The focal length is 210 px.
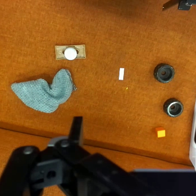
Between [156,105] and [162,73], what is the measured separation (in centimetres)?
11.4

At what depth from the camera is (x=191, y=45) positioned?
65.6 cm

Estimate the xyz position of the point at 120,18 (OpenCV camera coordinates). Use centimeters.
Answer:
(6.8, -23.8, 61.9)

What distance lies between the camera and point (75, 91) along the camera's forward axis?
67.4 cm

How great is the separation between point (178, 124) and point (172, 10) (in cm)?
37.9

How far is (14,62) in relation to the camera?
2.100ft

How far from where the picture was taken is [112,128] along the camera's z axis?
72.0 cm

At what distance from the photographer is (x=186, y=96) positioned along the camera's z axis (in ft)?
2.283

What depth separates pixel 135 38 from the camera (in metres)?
0.638

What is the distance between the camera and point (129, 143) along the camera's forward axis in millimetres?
741

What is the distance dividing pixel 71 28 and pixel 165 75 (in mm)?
328

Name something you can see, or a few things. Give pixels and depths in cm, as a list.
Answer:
- grey cloth [44, 93]: 60.5 cm
- white strip [121, 73]: 66.6 cm
- small tan plate [60, 52]: 63.3 cm
- orange cube [160, 132]: 70.8 cm

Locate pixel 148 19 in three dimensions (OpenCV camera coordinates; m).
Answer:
(0.153, -0.238, 0.626)

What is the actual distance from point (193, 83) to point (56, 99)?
0.450 metres

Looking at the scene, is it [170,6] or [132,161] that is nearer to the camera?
[170,6]

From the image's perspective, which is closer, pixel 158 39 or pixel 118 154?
pixel 158 39

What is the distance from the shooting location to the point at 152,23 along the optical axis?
630 mm

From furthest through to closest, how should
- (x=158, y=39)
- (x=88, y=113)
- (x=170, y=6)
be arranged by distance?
(x=88, y=113), (x=158, y=39), (x=170, y=6)
